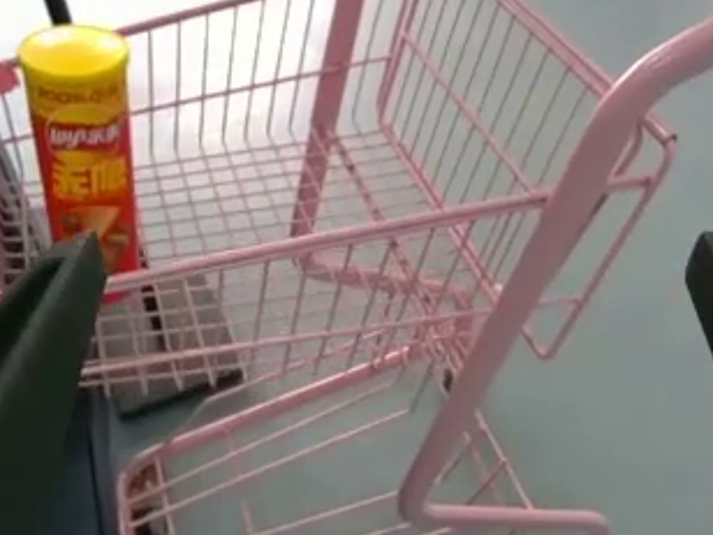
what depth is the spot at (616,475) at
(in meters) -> 1.188 m.
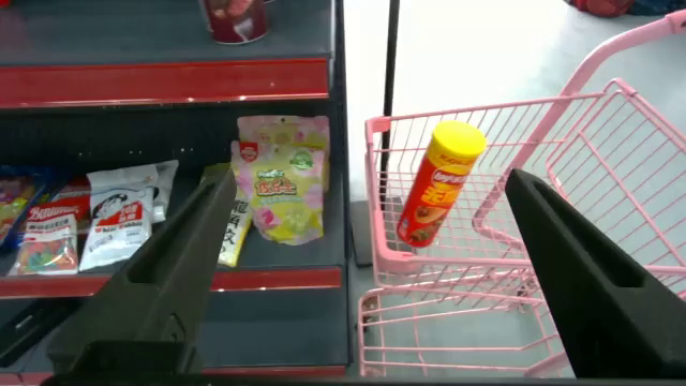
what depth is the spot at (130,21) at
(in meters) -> 0.451 m.
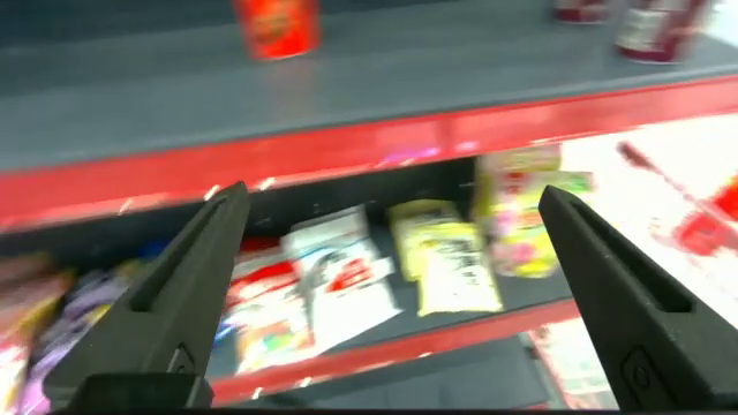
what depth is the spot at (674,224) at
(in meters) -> 0.597 m.
